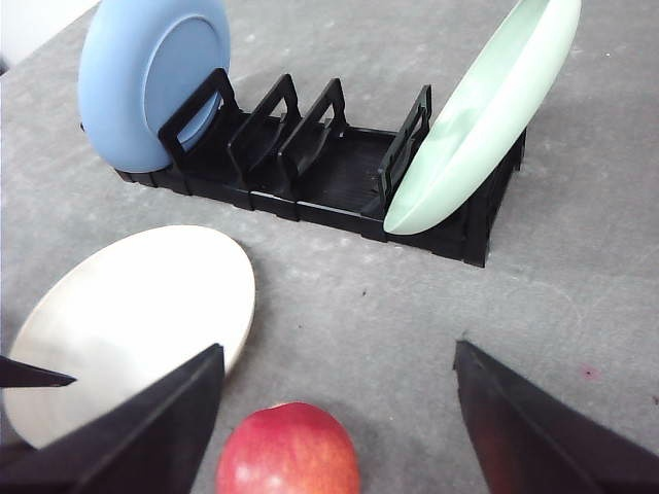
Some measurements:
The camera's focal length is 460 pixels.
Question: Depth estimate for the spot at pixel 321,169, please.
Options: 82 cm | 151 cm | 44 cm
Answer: 44 cm

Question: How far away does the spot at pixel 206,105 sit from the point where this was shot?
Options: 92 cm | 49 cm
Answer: 49 cm

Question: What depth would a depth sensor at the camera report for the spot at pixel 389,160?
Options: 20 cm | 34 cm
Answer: 34 cm

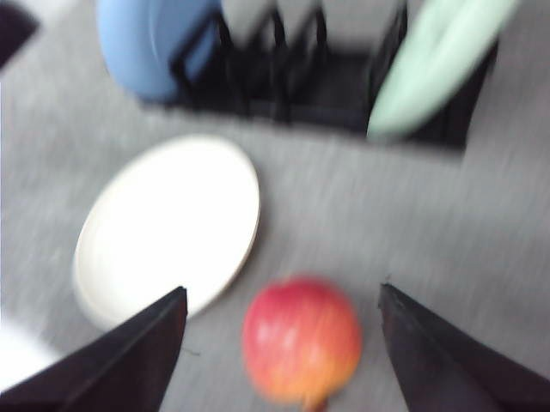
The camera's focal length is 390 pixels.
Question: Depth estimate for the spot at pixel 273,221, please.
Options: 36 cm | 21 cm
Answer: 36 cm

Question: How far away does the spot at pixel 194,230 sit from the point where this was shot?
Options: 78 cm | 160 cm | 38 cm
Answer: 38 cm

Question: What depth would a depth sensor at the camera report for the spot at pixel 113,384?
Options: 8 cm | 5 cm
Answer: 8 cm

